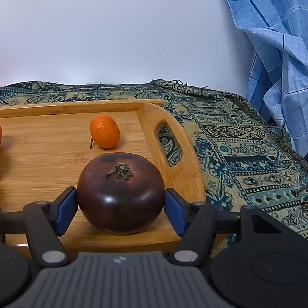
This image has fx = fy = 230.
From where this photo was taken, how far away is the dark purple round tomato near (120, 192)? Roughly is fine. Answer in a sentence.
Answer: Seen from the camera, the dark purple round tomato near (120, 192) lies at a depth of 13 centimetres.
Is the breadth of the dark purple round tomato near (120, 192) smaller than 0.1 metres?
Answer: yes
